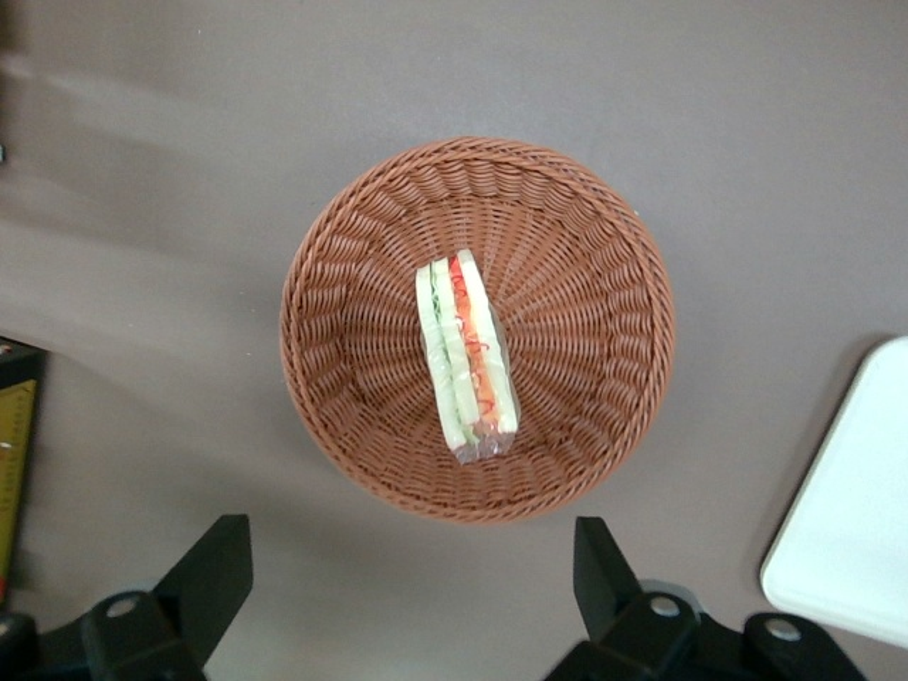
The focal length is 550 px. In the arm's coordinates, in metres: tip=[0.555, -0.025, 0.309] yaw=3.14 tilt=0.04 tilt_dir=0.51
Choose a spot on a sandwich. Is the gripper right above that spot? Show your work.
Sandwich: pixel (466, 362)
Going straight down, the gripper lands at: (449, 369)
Error right in the image ~ 0.011 m
Error up in the image ~ 0.004 m
Image right, in the arm's axes = (cos(yaw), sin(yaw)) = (cos(3.14), sin(3.14)) = (-1.000, 0.002)
Image up, in the arm's axes = (-sin(yaw), cos(yaw)) = (-0.002, -1.000)
Move = error right * image right + error up * image up = 0.011 * (-1.000, 0.002) + 0.004 * (-0.002, -1.000) = (-0.011, -0.004) m
Goal = tip + move = (0.555, -0.025) + (-0.011, -0.004) = (0.544, -0.029) m
Distance to move = sqrt((-0.011)**2 + (-0.004)**2) = 0.012 m
Lined up (within 0.02 m)? 0.012 < 0.02, so yes
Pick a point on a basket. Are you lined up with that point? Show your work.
Basket: pixel (332, 270)
Going straight down, the gripper lands at: (449, 369)
Error right in the image ~ -0.092 m
Error up in the image ~ 0.063 m
Image right, in the arm's axes = (cos(yaw), sin(yaw)) = (cos(3.14), sin(3.14)) = (-1.000, 0.002)
Image up, in the arm's axes = (-sin(yaw), cos(yaw)) = (-0.002, -1.000)
Move = error right * image right + error up * image up = -0.092 * (-1.000, 0.002) + 0.063 * (-0.002, -1.000) = (0.092, -0.063) m
Goal = tip + move = (0.555, -0.025) + (0.092, -0.063) = (0.647, -0.088) m
Distance to move = sqrt(0.092**2 + (-0.063)**2) = 0.112 m
Lined up (within 0.02 m)? 0.112 >= 0.02, so no
